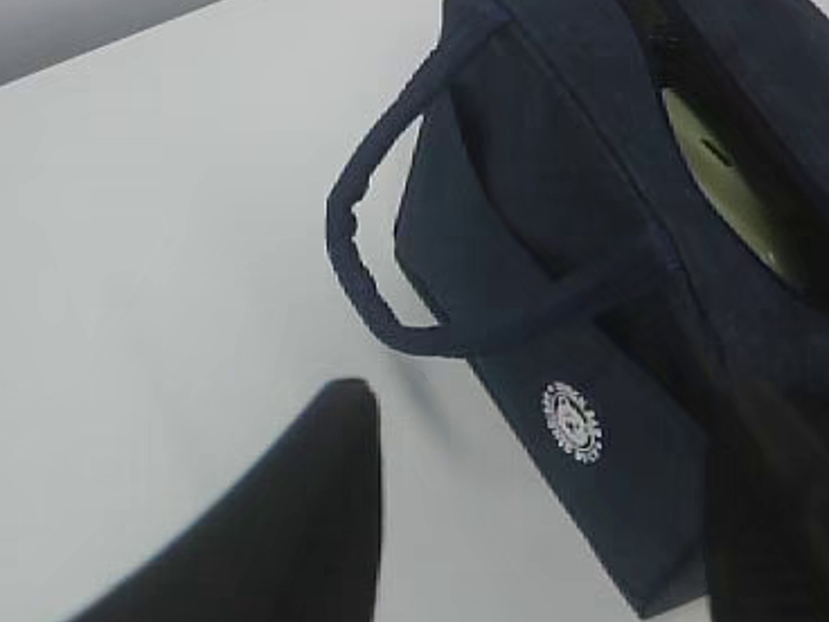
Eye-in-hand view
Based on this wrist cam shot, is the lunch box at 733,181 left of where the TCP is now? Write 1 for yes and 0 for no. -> 0
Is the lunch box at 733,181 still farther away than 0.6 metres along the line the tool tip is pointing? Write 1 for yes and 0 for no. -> 0
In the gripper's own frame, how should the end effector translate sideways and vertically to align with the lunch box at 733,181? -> right: 0.072 metres / down: 0.077 metres
